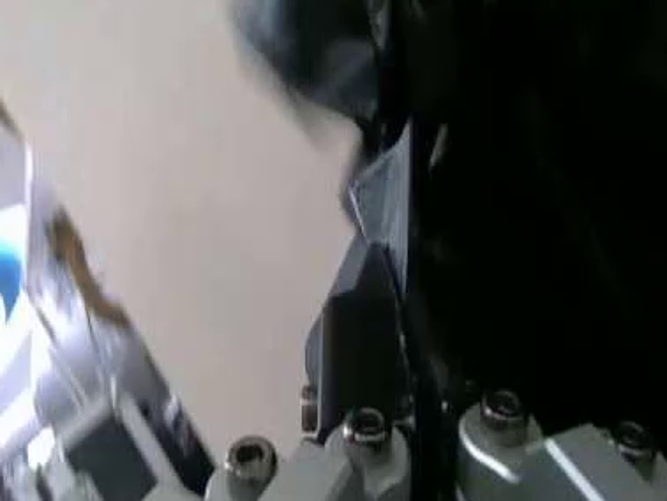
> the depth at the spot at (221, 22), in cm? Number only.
42.6
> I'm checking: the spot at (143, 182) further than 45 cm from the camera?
yes
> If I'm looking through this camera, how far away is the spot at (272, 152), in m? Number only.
0.436
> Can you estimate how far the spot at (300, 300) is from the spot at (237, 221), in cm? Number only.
8.0
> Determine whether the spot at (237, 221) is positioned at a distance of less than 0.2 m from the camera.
no
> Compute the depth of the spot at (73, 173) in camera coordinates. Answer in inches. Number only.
27.6
